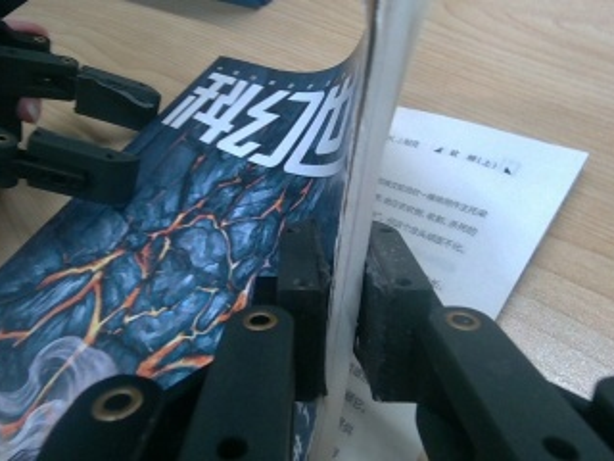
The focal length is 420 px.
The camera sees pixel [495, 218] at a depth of 137 mm.
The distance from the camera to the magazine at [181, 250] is 163 mm.
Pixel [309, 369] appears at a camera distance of 79 mm.
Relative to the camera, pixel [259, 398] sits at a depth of 53 mm.
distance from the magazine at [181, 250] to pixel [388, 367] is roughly 110 mm
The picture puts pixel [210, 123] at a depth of 203 mm.
